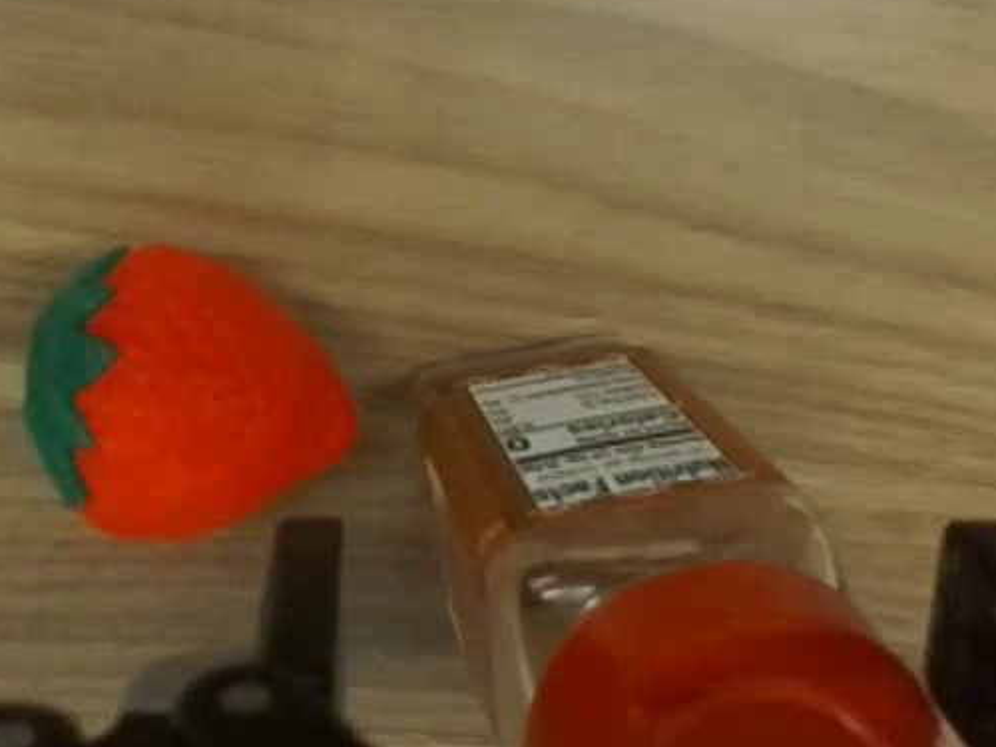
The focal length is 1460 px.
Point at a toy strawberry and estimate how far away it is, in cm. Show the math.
Location: (202, 409)
Edge pixels: (92, 261), (250, 516)
Size in the image = sqrt((250 - 92)^2 + (516 - 261)^2) = 300 px
Physical size: about 4.4 cm
Depth = focal length * physical size / size in the image = 1460 * 4.4 / 300 = 21.4 cm
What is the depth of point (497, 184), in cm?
24.2
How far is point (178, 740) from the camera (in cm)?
11.8
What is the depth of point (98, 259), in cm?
23.8
